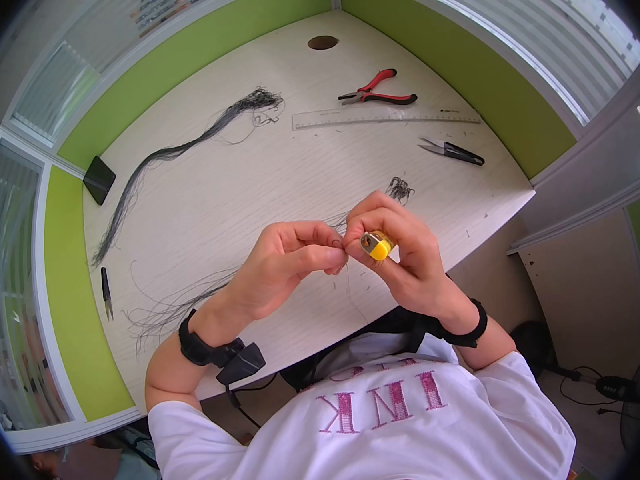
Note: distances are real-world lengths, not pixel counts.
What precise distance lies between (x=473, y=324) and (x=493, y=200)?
0.586 ft

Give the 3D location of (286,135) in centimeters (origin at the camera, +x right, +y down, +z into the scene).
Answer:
(-5.0, -15.5, 33.9)

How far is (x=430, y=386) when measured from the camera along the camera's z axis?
0.656 feet

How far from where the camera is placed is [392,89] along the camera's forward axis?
0.33m

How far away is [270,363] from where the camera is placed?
10.99 inches

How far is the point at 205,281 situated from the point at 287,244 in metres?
0.17

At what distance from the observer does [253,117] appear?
0.35m

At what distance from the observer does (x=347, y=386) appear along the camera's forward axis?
0.24m

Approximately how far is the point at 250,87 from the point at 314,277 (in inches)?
13.93

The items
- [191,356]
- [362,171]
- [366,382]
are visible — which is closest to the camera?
[191,356]

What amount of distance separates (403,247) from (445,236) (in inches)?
5.69

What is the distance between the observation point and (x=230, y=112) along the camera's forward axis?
14.20 inches

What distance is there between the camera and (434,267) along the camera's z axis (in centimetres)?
17.4

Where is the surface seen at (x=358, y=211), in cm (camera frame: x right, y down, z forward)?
(3.0, -2.3, 19.4)

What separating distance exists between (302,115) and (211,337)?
12.79 inches

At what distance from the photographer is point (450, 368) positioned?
22.4cm

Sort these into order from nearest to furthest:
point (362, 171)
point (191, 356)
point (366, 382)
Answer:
point (191, 356) < point (366, 382) < point (362, 171)

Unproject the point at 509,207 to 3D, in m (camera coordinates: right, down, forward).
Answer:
(0.278, -0.046, 0.279)

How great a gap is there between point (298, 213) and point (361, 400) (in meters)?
0.24

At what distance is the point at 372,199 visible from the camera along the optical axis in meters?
0.19

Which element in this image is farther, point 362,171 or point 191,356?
point 362,171
